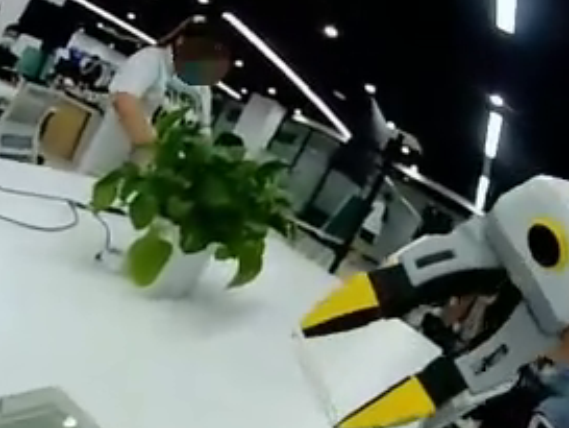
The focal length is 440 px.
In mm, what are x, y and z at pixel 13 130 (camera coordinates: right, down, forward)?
(-1701, -604, 2412)

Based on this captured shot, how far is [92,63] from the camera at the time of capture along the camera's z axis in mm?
5047

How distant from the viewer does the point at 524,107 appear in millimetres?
3865

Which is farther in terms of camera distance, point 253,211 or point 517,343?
point 253,211

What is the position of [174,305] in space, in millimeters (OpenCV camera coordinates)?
(-187, 154, 719)

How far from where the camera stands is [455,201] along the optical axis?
5.597 m

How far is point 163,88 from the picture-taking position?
1591 millimetres

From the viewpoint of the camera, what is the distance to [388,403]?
19.4cm

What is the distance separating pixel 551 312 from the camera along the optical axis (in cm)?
19.7

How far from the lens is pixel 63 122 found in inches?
163.20

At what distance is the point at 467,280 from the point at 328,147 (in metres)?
5.369

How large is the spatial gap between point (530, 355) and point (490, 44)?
153.05 inches

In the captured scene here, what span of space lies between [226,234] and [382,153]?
172.2 centimetres

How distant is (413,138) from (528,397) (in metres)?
3.734

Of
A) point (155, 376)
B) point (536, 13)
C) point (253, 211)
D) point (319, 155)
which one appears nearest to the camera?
point (155, 376)

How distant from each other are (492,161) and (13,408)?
5.602 meters

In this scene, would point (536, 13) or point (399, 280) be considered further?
point (536, 13)

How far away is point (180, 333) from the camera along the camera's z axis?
0.635 m

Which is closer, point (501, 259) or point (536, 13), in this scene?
point (501, 259)

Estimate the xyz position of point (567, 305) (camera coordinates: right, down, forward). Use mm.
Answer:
(146, 39, 187)

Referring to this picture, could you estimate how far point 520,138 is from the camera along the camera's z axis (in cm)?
438.8

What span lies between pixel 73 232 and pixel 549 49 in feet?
11.748

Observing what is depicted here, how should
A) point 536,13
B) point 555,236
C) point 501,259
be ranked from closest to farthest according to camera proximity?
point 555,236 < point 501,259 < point 536,13
